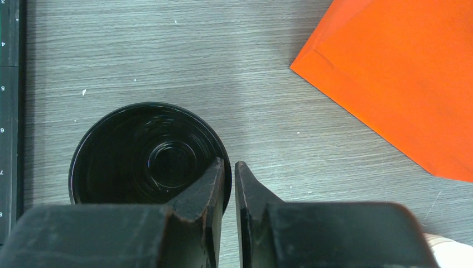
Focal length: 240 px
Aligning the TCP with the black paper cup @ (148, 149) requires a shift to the left.
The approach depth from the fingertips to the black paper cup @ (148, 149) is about 3cm.
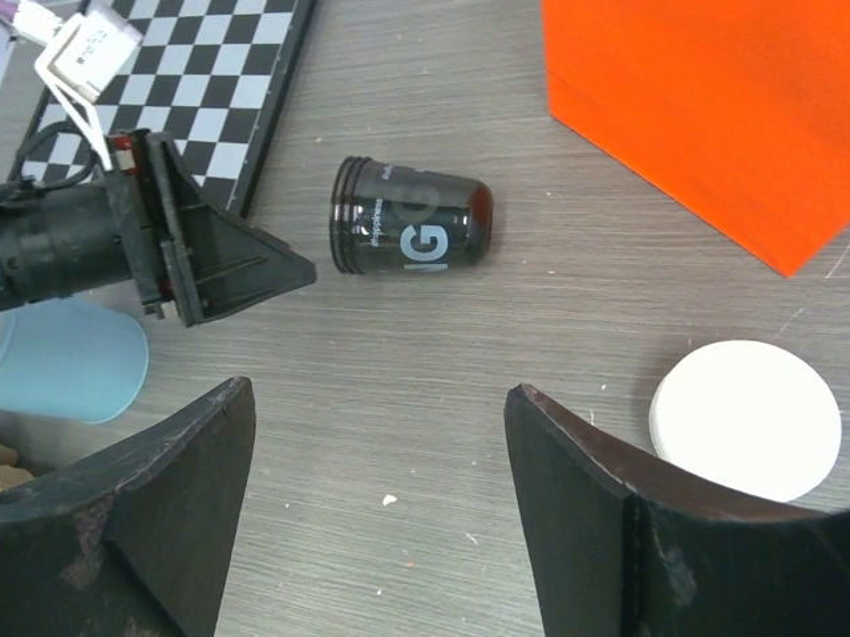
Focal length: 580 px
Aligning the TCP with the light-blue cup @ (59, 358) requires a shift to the left.
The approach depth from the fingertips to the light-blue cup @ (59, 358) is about 18cm.
